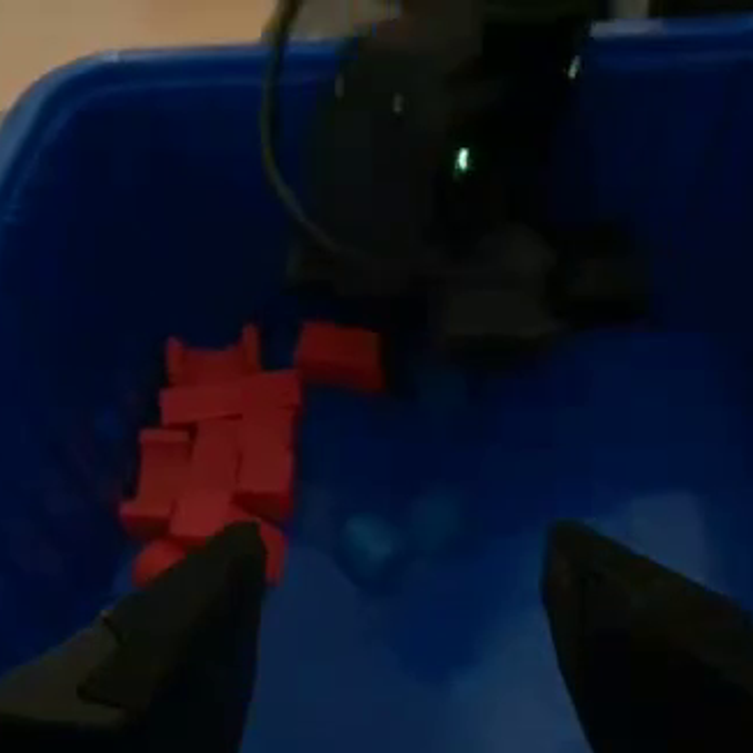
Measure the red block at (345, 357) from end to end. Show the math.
Real span ≈ 5.5 cm
Edge pixels: (296, 349), (380, 363)
Span in pixels = √((380 - 296)² + (363 - 349)²) = 85 px
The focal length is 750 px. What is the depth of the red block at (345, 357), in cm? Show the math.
Distance from the camera = focal length × real span / span in pixels = 750 × 5.5 / 85 = 48.5 cm
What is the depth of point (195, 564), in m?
0.09
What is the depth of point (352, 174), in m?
0.28
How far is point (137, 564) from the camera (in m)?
0.42
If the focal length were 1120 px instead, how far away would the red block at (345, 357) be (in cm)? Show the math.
Distance from the camera = focal length × real span / span in pixels = 1120 × 5.5 / 85 = 72.5 cm
